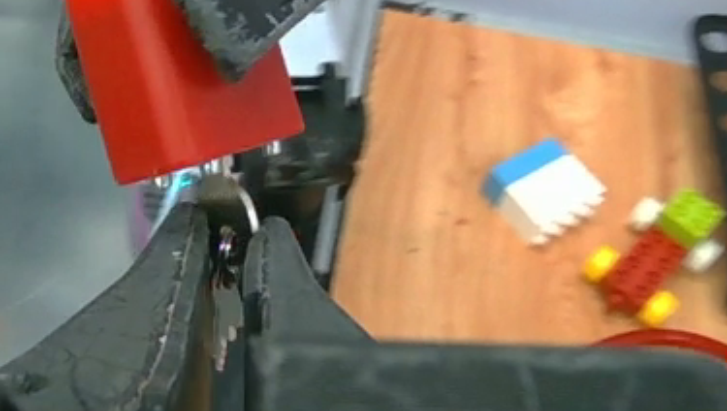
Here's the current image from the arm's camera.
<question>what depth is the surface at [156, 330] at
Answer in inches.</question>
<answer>roughly 3 inches</answer>
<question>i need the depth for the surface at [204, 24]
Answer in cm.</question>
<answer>roughly 11 centimeters</answer>
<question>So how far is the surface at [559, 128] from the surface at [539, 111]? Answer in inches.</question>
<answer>roughly 1 inch</answer>
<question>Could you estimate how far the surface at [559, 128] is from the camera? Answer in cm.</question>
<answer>roughly 72 centimeters</answer>
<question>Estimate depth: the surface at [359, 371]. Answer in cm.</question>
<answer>roughly 4 centimeters</answer>
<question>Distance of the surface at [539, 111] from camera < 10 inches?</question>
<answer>no</answer>
